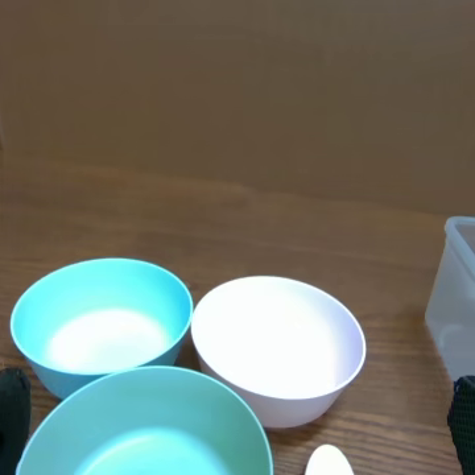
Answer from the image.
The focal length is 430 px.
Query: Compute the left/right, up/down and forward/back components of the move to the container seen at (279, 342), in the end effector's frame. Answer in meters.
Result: right by 0.028 / down by 0.152 / forward by 0.200
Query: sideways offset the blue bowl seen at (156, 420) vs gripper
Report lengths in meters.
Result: left by 0.053
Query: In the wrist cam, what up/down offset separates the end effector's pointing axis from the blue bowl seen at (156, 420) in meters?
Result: down by 0.139
